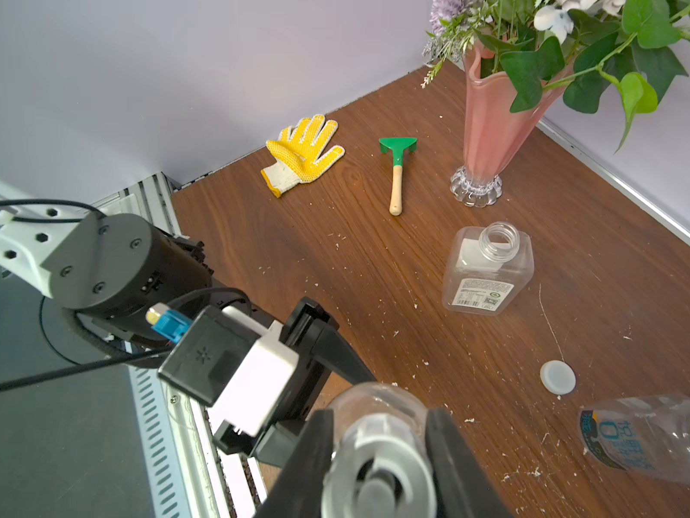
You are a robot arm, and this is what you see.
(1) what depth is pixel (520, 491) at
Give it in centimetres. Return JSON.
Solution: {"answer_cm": 32.8}
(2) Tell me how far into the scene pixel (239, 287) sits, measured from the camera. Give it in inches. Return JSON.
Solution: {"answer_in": 19.6}
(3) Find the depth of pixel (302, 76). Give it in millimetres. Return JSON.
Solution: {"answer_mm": 635}
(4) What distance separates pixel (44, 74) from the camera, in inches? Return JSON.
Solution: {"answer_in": 18.5}
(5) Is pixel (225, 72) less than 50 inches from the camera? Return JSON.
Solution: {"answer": true}
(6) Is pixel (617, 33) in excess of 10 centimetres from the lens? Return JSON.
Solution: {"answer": true}
